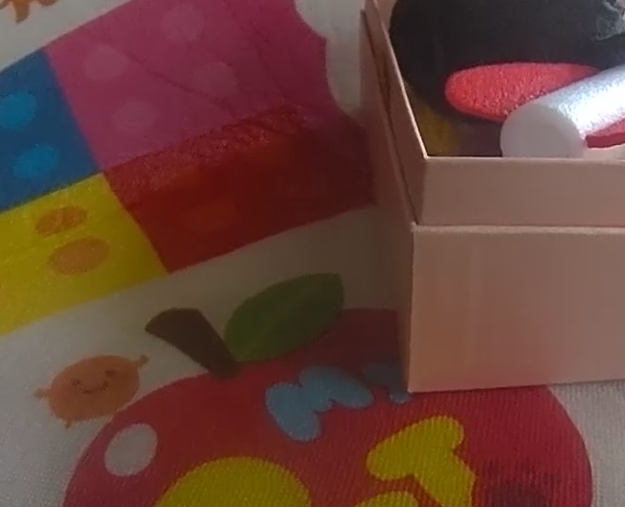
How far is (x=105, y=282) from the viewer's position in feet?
0.820

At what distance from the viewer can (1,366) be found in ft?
0.708

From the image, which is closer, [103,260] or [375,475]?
[375,475]

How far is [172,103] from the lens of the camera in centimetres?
34.9

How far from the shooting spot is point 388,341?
21.1cm

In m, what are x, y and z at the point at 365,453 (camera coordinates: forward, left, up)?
(0.175, -0.013, -0.050)

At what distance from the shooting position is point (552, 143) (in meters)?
0.184

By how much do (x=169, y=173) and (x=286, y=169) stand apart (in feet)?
0.172

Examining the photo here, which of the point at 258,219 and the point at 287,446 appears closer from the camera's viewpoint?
the point at 287,446

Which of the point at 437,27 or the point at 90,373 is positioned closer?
the point at 90,373

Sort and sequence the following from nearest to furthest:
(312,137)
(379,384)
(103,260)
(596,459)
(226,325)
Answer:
1. (596,459)
2. (379,384)
3. (226,325)
4. (103,260)
5. (312,137)

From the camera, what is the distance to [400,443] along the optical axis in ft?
0.582

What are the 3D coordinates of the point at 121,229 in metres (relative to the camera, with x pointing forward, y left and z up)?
(0.282, 0.076, 0.011)

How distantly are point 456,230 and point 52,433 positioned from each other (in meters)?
0.122

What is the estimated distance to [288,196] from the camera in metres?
0.292

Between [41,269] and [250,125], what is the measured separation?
0.127m

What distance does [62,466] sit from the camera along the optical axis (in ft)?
0.584

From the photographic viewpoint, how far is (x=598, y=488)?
15.9cm

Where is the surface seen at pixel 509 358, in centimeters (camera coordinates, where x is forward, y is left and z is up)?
(18.2, -5.1, -2.7)

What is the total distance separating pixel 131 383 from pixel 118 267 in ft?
0.213

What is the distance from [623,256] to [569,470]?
55 mm

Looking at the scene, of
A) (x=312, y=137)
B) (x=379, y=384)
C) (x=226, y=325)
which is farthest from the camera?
(x=312, y=137)

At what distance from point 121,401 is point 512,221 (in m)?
0.118
